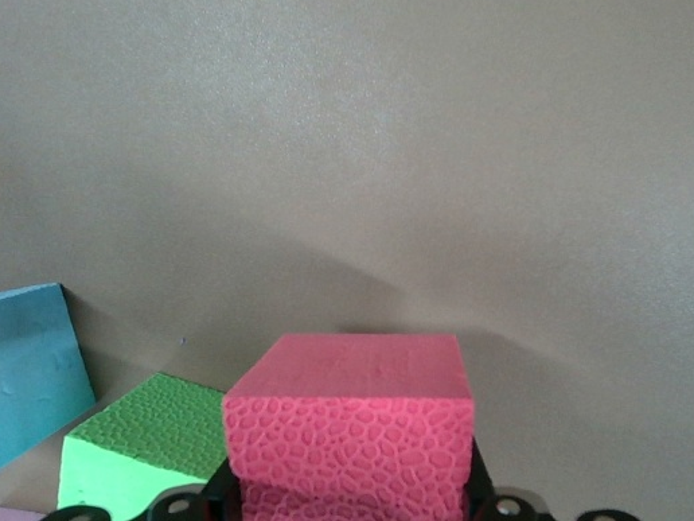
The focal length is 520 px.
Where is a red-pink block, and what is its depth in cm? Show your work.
Location: (349, 427)
Edges: (232, 464), (468, 464)
Apparent size = 468 - 232 = 236 px
Physical size ~ 5.9 cm
Distance = focal length * physical size / apparent size = 520 * 5.9 / 236 = 13.0 cm
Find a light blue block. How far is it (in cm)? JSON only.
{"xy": [23, 384], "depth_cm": 20.6}
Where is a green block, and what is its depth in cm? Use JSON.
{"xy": [158, 440], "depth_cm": 19.1}
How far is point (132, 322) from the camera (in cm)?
23.1
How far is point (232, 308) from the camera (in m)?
0.225
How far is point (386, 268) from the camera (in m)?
0.214
